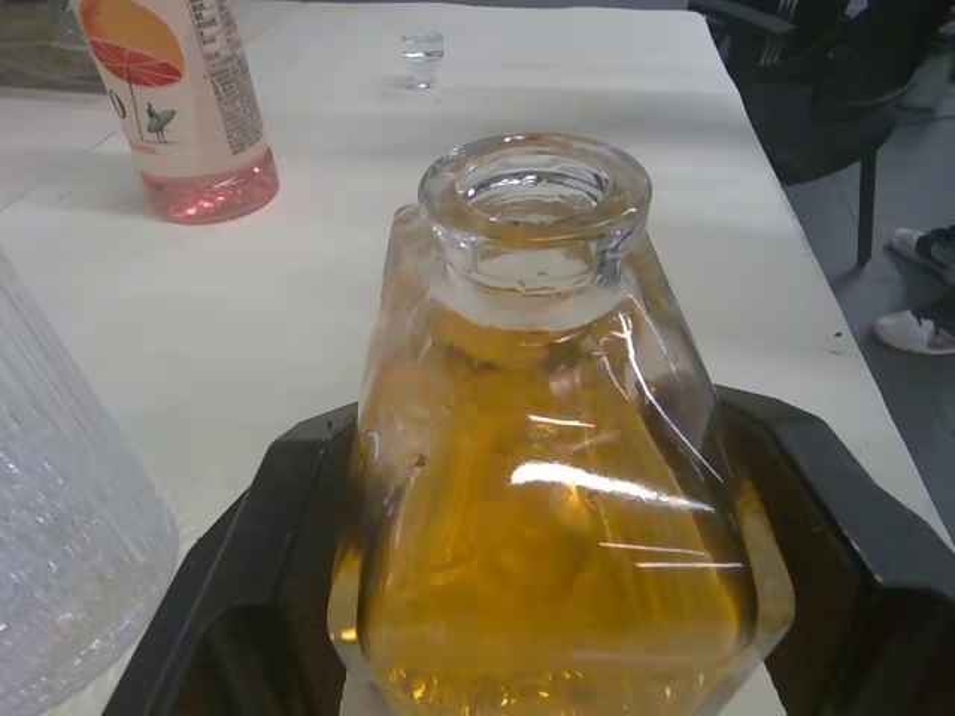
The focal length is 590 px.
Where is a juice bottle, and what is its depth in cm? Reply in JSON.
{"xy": [170, 58], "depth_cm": 23.1}
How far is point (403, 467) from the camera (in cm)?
7.0
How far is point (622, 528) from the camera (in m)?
0.066
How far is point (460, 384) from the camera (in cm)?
7.4
